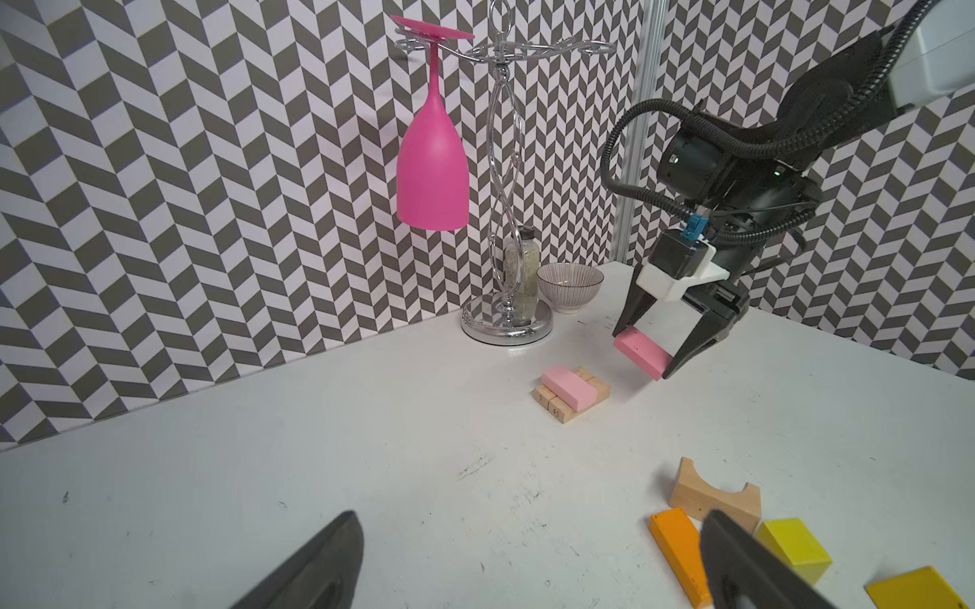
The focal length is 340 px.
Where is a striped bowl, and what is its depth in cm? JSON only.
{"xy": [570, 287], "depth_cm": 53.7}
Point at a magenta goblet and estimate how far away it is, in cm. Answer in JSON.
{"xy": [432, 164], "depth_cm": 36.0}
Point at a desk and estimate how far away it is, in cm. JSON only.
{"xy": [369, 421], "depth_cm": 35.9}
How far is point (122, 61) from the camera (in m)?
0.301
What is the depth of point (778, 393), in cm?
41.7
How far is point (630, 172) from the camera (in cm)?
81.3
